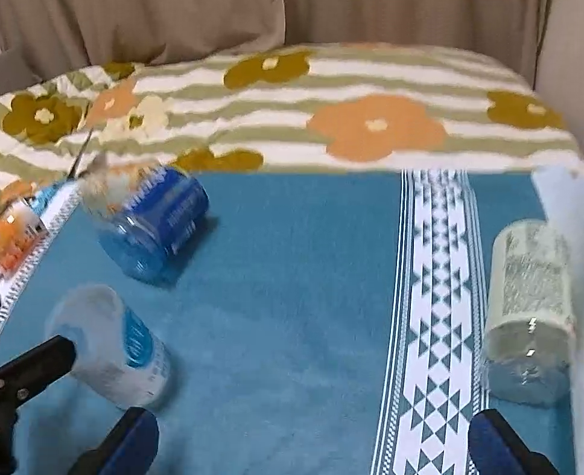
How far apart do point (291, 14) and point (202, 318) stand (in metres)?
1.32

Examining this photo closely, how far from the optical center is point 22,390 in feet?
0.40

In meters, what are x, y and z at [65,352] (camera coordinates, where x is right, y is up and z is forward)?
(-0.118, -0.053, 0.159)

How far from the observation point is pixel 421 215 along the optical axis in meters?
0.32

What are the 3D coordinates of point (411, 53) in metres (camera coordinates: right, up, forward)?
(0.359, 0.596, 1.024)

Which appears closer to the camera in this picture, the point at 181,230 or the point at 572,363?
the point at 572,363

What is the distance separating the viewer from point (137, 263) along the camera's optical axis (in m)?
0.30

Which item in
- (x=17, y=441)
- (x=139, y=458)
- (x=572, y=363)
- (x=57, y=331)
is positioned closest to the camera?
(x=139, y=458)

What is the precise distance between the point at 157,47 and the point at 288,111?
0.98m

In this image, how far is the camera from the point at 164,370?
0.780 ft

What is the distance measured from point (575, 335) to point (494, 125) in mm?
695

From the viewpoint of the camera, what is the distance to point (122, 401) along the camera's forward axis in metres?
0.21

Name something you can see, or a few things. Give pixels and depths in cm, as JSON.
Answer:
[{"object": "green-labelled jar", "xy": [530, 313], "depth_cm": 17.7}]

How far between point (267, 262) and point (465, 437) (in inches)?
7.92

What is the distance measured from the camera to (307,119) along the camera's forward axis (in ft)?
2.68

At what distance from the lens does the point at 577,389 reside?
6.15 inches

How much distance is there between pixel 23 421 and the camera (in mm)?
231

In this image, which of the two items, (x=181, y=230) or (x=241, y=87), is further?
(x=241, y=87)
